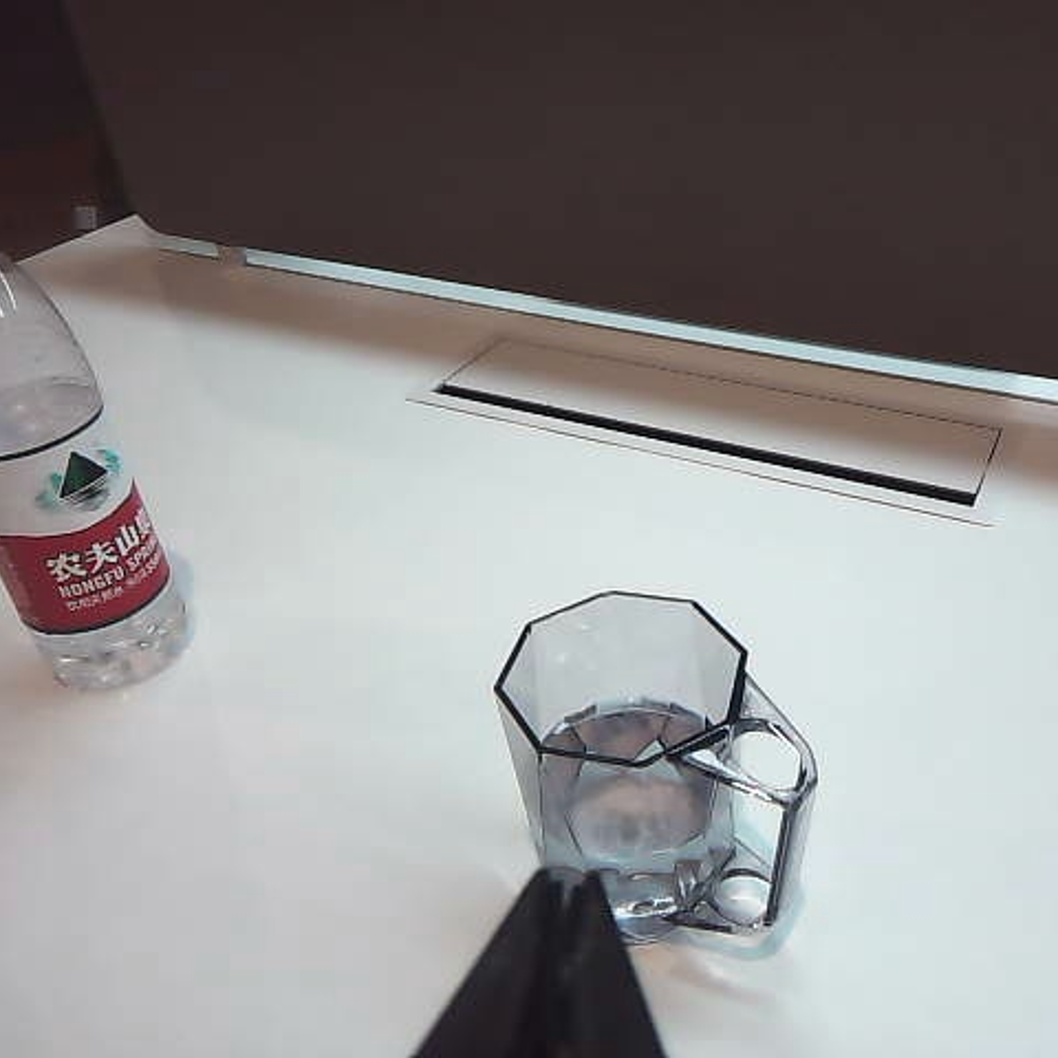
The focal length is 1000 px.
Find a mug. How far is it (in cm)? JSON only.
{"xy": [631, 695], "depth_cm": 37.6}
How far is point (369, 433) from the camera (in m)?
0.656
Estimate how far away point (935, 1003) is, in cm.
33.7
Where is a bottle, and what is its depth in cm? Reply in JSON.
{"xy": [42, 479], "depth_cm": 40.3}
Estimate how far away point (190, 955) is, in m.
0.357
